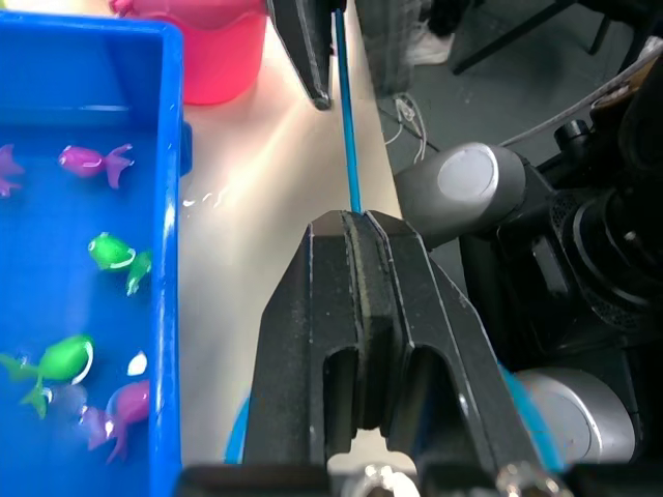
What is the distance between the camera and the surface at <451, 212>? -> Approximately 43.0 centimetres.
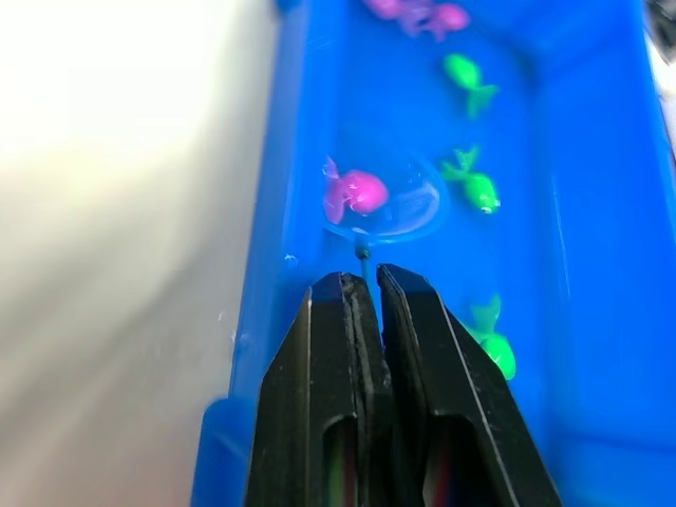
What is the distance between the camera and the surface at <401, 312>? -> Approximately 7.1 centimetres.
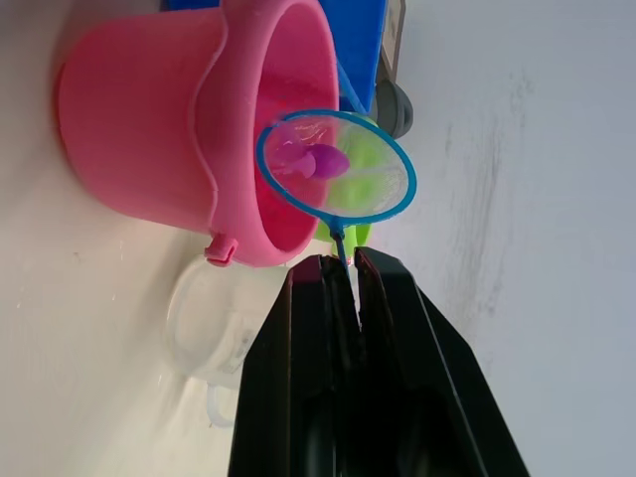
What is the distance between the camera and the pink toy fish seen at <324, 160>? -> Approximately 16.4 centimetres.
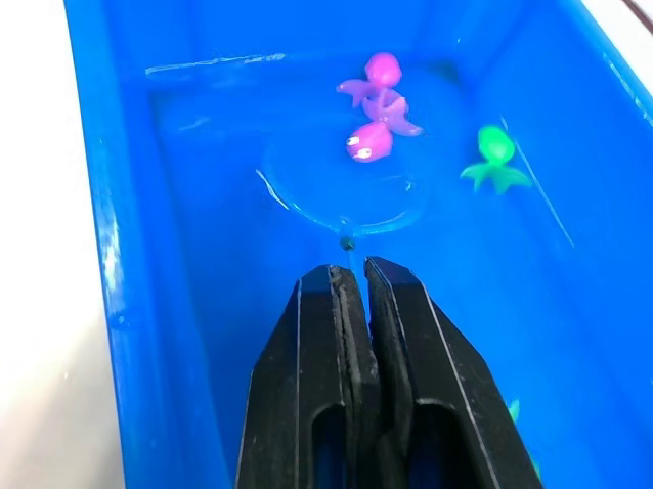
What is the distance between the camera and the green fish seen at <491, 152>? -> Approximately 18.8 centimetres.
